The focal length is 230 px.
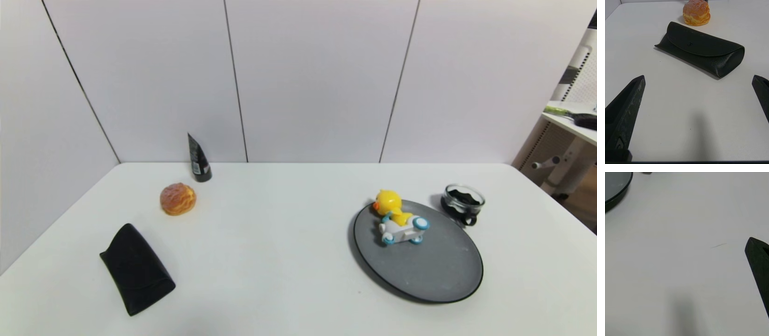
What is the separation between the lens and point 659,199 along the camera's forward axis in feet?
1.094

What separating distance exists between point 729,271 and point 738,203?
14.8cm

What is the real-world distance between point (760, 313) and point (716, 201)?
191 millimetres

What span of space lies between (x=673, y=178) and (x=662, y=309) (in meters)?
0.267

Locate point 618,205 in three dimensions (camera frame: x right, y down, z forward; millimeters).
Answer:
(-96, -69, 305)

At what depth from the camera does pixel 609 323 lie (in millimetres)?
173

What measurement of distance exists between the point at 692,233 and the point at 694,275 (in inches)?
2.79

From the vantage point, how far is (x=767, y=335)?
19.8 centimetres

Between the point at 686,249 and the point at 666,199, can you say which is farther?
the point at 666,199

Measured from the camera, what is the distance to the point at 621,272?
215 millimetres

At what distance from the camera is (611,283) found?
0.668 feet

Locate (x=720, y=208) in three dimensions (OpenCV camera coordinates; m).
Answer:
(0.045, -0.065, 0.339)

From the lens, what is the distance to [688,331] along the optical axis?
18.4 cm

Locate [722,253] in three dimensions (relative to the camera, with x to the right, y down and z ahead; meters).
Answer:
(0.037, 0.000, 0.264)

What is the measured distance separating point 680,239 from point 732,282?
7.7cm

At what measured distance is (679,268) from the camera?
234 millimetres

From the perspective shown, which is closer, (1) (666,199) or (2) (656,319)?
(2) (656,319)

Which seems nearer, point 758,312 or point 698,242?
point 758,312

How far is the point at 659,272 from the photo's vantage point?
22.5 cm

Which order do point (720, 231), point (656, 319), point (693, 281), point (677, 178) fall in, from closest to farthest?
point (656, 319)
point (693, 281)
point (720, 231)
point (677, 178)

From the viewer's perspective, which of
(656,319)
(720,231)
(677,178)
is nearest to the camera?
(656,319)

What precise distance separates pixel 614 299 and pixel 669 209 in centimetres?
16.8

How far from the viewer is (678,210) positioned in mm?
318
